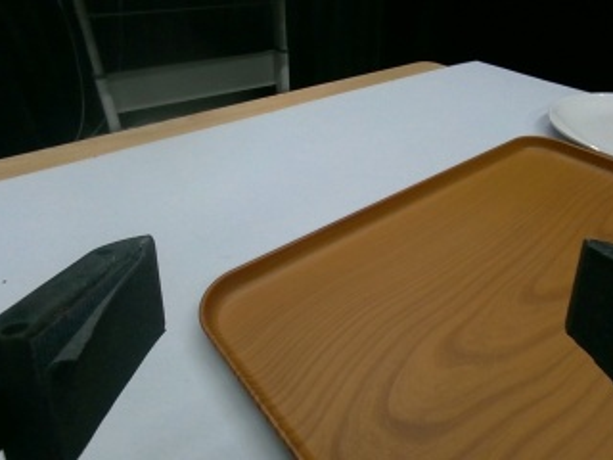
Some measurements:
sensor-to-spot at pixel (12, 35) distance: 136.8 centimeters.
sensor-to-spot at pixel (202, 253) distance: 28.8 centimeters.
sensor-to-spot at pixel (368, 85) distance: 61.9 centimeters.
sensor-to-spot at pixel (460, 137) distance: 43.9 centimeters.
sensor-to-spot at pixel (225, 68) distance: 175.5 centimeters.
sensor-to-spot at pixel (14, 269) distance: 27.8 centimeters.
